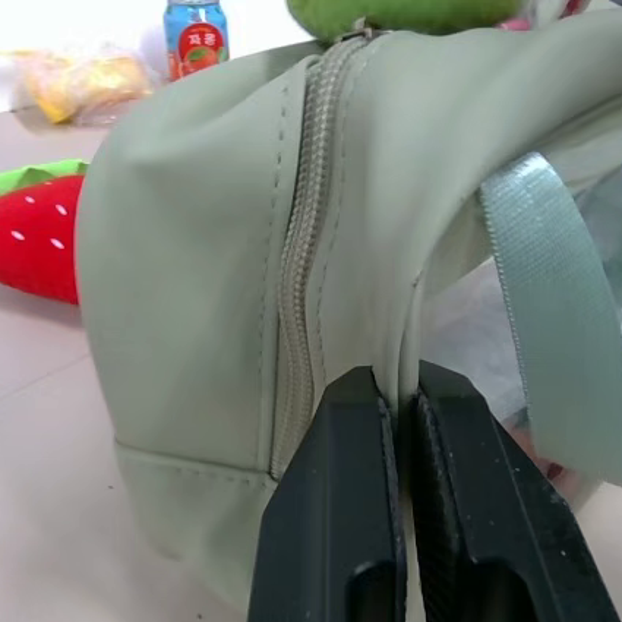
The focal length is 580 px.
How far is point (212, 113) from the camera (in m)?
0.114
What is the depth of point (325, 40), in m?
0.120
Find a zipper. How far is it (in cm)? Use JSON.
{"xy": [325, 76], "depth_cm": 10.3}
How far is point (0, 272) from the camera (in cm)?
27.6
